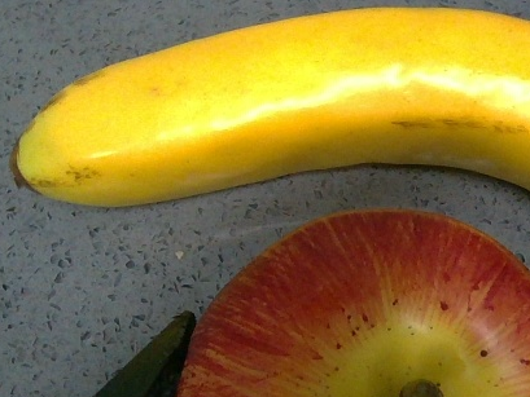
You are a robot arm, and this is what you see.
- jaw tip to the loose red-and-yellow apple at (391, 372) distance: 3.3 centimeters
